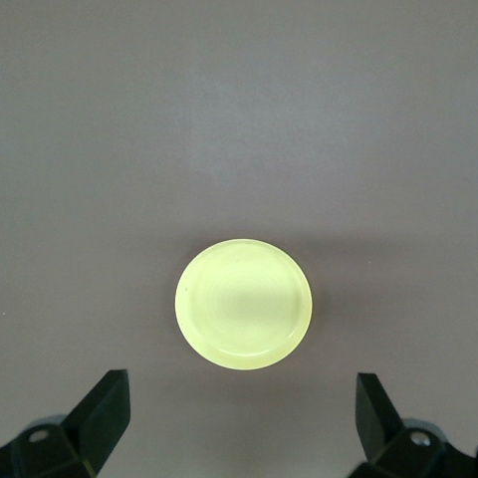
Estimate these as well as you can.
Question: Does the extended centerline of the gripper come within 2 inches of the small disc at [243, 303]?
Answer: No

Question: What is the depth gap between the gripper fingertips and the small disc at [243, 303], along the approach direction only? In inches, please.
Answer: 14.4 inches

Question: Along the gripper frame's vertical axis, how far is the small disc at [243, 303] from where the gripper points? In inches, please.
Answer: Down by 2.8 inches

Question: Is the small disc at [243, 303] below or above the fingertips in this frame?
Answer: Above

